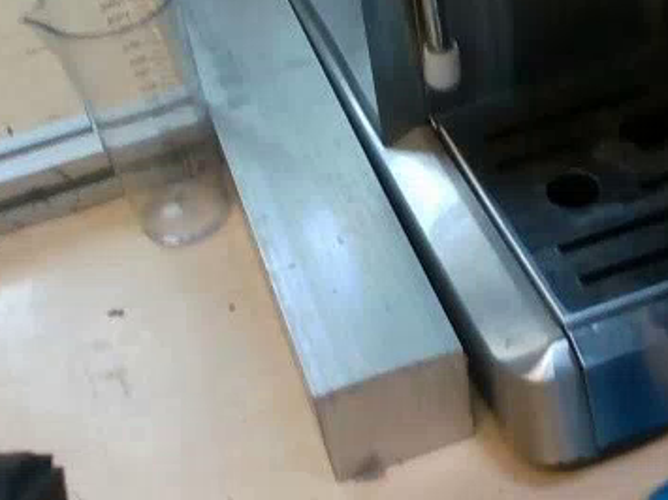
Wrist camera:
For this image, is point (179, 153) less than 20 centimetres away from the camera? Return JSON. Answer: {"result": false}
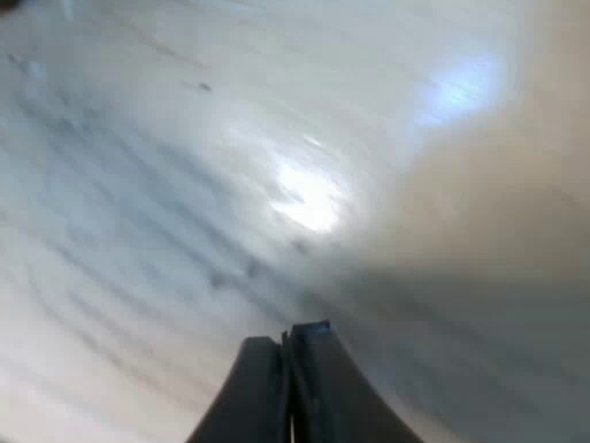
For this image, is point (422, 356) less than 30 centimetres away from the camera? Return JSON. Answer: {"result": true}
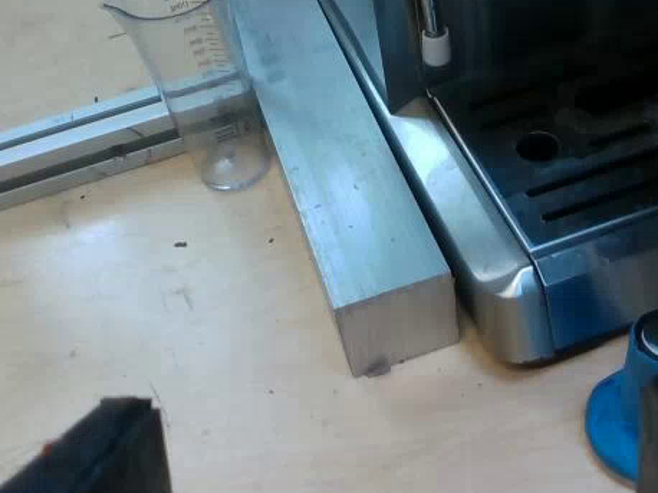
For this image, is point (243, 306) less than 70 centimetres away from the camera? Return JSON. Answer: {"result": true}
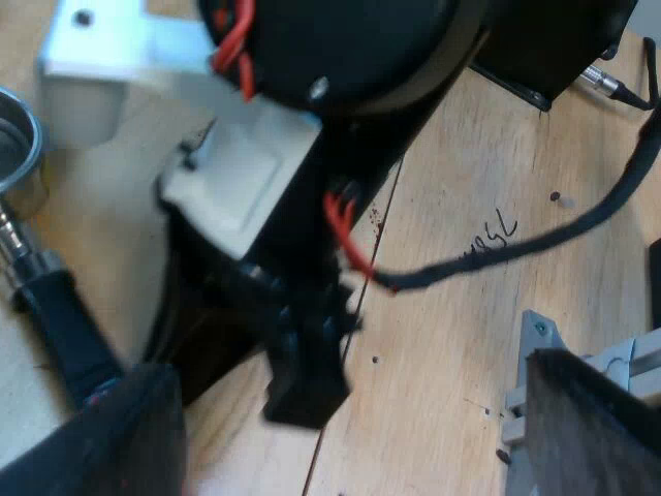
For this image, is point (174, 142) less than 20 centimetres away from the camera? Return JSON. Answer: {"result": false}
